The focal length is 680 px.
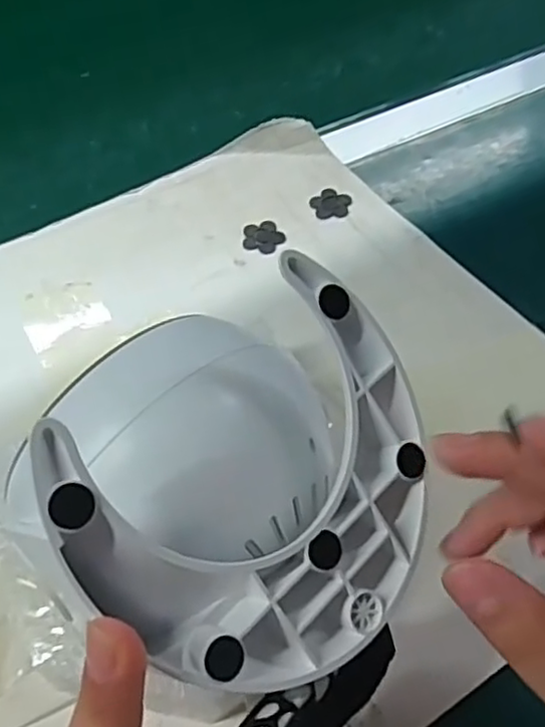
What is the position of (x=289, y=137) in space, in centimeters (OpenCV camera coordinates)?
(1.2, -15.7, 46.8)

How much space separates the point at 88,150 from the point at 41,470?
381 millimetres

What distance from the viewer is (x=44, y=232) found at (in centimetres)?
42.4

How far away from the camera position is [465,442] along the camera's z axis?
199 millimetres

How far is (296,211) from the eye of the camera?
1.421 feet

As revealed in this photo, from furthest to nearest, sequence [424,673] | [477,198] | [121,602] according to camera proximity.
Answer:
[477,198]
[424,673]
[121,602]

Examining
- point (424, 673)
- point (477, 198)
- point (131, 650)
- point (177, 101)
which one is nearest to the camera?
point (131, 650)

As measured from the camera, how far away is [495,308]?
0.38 metres

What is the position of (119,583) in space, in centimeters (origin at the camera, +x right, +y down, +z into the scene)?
(-4.0, 5.8, 17.8)

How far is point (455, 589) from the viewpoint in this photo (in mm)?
193

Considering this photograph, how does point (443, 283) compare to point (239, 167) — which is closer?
point (443, 283)

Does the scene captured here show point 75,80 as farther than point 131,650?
Yes

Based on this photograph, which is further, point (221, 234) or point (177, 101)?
point (177, 101)

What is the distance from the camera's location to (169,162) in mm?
483

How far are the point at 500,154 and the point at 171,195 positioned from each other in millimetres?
226

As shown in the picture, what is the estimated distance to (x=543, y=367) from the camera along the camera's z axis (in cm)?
35.0

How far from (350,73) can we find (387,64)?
0.03m

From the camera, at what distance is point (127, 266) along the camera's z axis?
0.41 metres

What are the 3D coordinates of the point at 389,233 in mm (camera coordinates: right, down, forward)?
(73, -80, 420)

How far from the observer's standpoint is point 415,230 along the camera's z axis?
0.42 metres

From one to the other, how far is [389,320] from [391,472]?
0.592ft

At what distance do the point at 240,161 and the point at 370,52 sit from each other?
17.9cm

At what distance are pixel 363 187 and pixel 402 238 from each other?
0.173 feet
